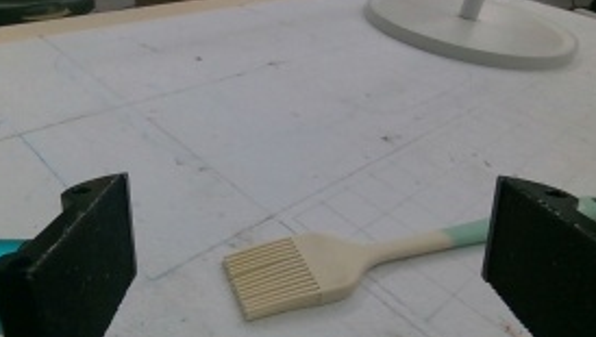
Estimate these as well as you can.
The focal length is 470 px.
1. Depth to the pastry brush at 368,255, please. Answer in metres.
about 0.202 m
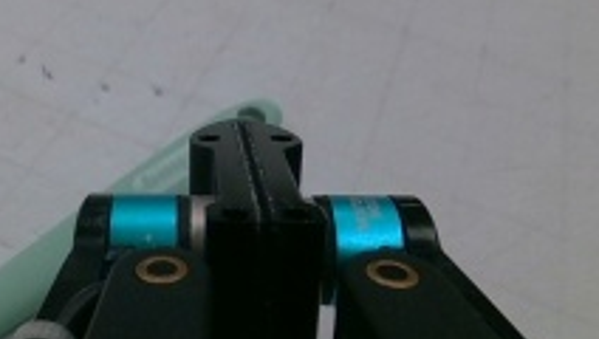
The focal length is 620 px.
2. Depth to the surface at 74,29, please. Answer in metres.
about 0.170 m
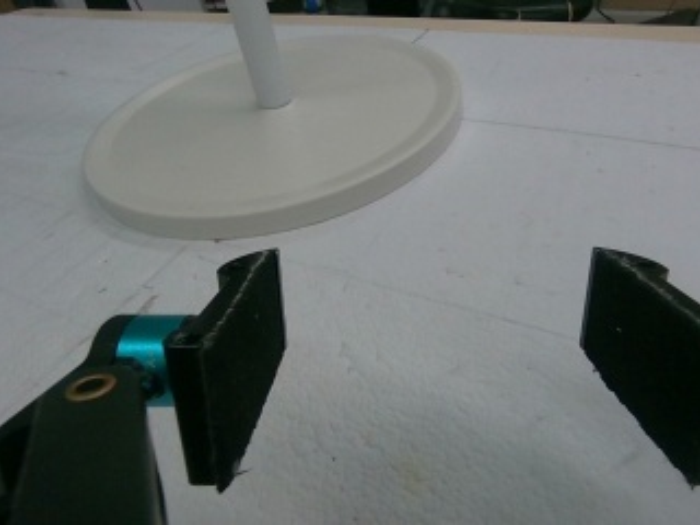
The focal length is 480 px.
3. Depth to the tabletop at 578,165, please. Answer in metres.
about 0.200 m
